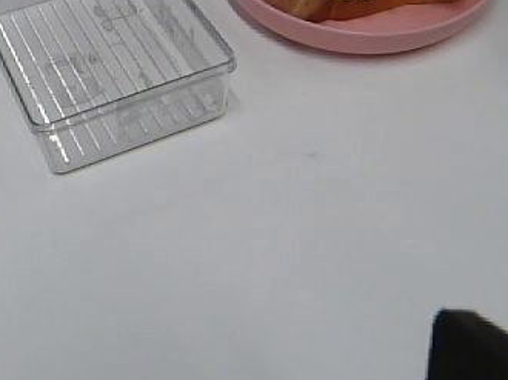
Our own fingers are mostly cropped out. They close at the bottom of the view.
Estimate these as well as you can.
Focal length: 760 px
The plate at <365, 42> lies ahead of the gripper tips, along the gripper axis, by 404 millimetres.
The arm's lateral step to align the jaws with the plate at <365, 42> is 133 millimetres right.
